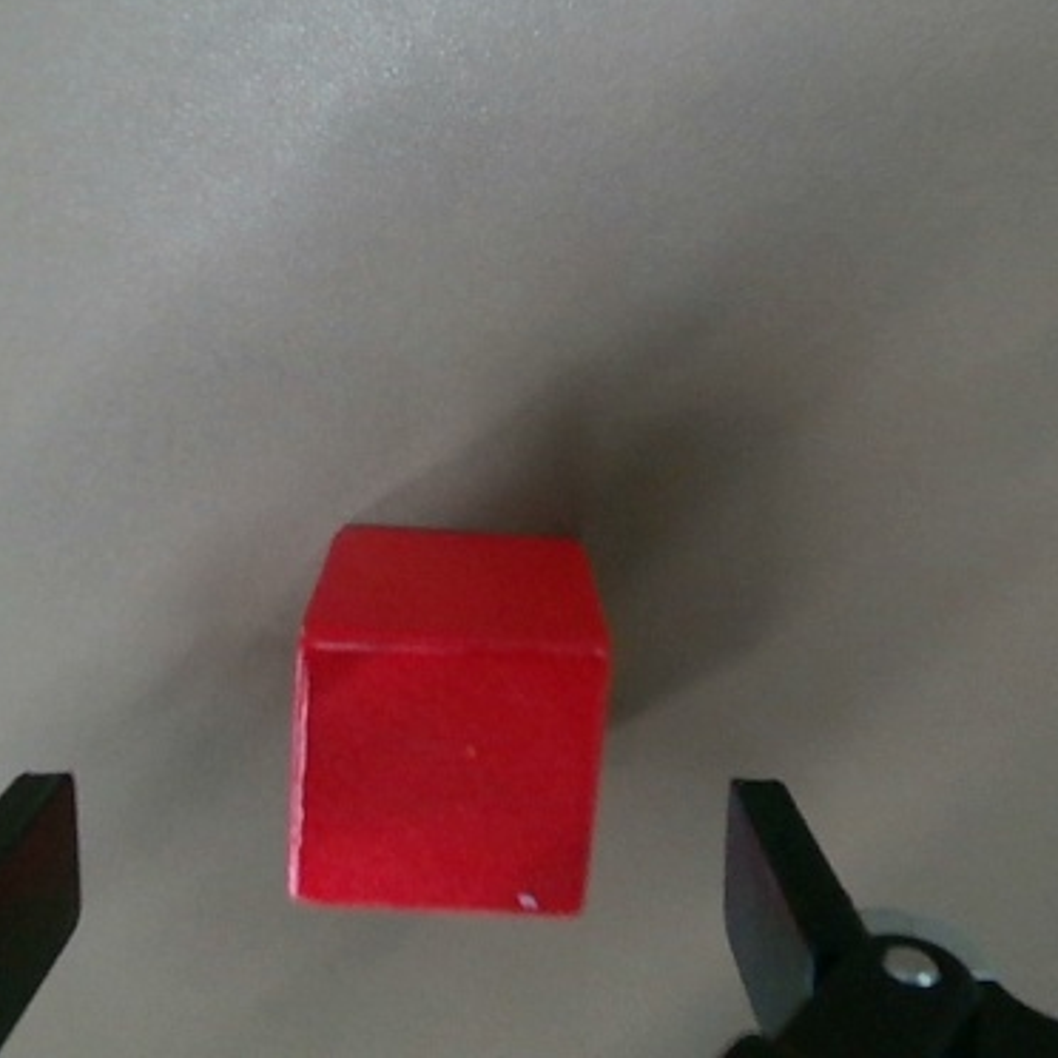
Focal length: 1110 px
Query: How wide does the red block measure?
A) 9.5 cm
B) 4.5 cm
C) 2.1 cm
Result: B
Query: What's the overall length of the red block?
A) 4.0 cm
B) 6.4 cm
Result: B
